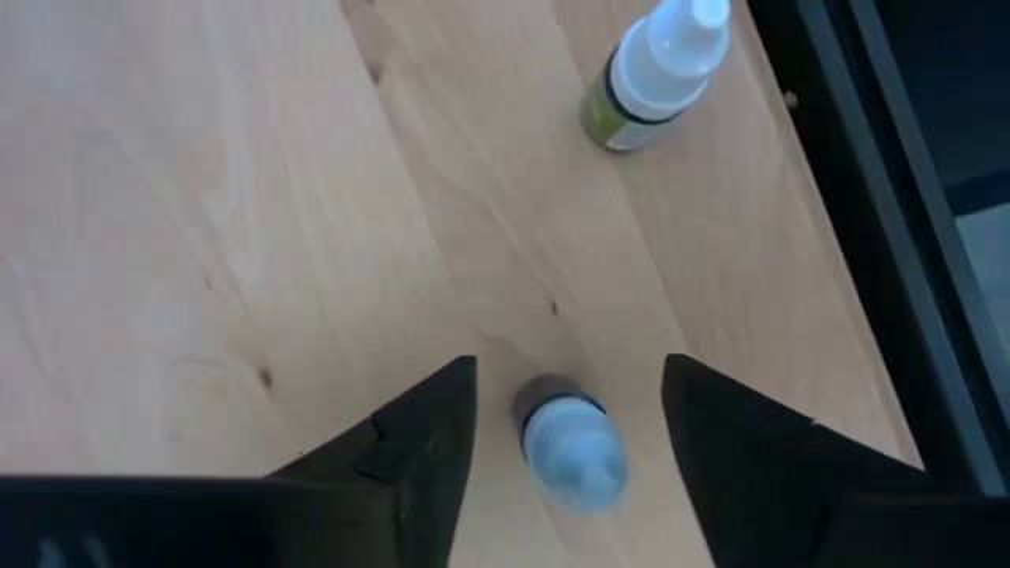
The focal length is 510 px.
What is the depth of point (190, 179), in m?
0.122
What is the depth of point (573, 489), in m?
0.091
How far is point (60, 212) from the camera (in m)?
0.119
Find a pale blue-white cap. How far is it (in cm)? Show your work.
Pixel: (572, 452)
Edge pixels: (535, 412), (619, 496)
Size in the image = sqrt((619 - 535)^2 + (496 - 412)^2) = 119 px
Actual size: about 2.3 cm
Distance from the camera = focal length * actual size / size in the image = 510 * 2.3 / 119 = 9.9 cm
